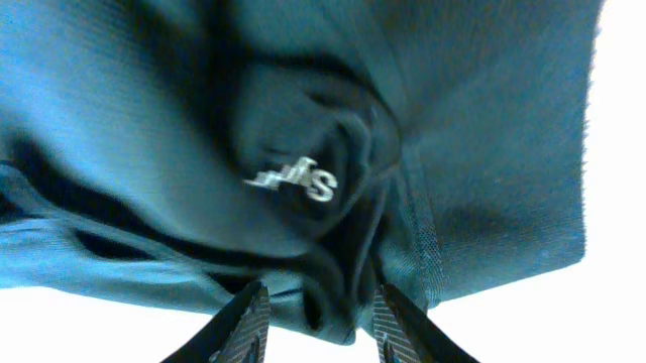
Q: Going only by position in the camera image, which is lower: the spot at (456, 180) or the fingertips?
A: The fingertips.
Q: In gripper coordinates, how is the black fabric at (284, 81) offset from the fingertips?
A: Left 1.2 centimetres, up 5.6 centimetres and forward 3.8 centimetres.
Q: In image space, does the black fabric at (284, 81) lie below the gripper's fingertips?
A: No.
